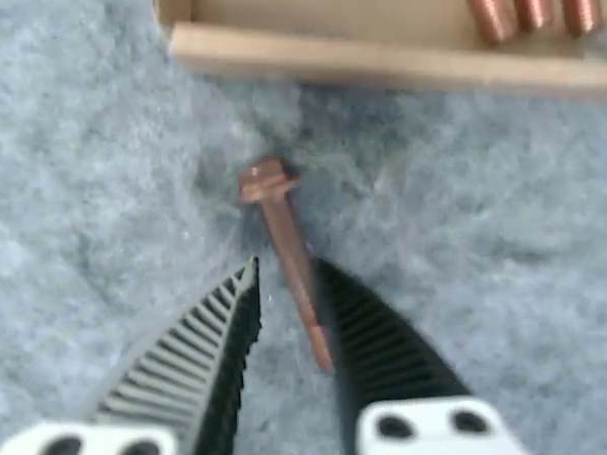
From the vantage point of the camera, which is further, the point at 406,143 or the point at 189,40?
the point at 406,143

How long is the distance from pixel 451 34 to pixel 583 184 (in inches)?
2.63

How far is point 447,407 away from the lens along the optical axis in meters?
0.077

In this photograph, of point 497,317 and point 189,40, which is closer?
point 189,40

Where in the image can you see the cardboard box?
(391, 68)

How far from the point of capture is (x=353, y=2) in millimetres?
138

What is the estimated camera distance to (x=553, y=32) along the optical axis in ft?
0.466

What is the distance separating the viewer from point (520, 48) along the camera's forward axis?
140 millimetres

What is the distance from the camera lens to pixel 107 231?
5.56 inches

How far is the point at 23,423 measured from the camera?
0.150 metres

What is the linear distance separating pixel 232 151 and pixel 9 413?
0.108 m

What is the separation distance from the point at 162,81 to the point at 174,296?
2.56 inches

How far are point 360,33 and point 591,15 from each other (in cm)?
6.7

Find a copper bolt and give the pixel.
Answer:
[285, 247]

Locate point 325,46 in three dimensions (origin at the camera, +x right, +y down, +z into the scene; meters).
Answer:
(0.005, -0.042, 0.107)

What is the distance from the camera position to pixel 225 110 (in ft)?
0.456

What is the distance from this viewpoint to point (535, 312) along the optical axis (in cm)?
16.3

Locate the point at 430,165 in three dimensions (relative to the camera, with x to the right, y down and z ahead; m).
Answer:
(0.041, -0.020, 0.150)
